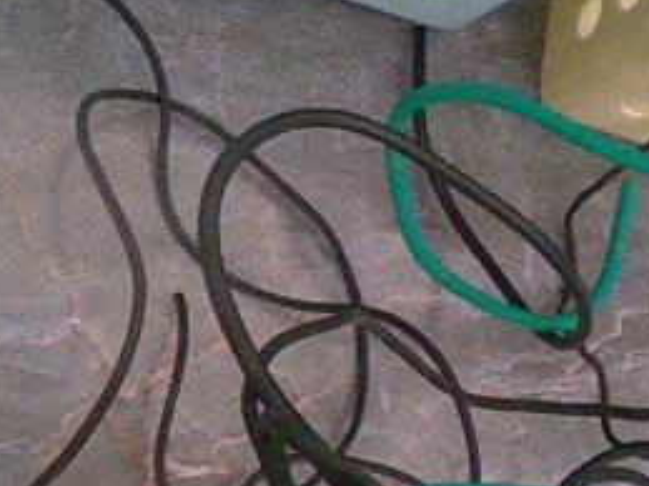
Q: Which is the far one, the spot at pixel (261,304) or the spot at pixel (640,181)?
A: the spot at pixel (640,181)
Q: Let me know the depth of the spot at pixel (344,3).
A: 0.20 meters
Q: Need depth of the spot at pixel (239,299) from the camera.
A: 0.19 meters
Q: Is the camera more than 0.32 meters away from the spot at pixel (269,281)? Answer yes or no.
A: no
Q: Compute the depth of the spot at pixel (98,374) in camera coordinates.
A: 0.18 meters
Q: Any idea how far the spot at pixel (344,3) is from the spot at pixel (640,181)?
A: 0.08 meters
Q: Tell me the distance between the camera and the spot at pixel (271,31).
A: 0.20 meters
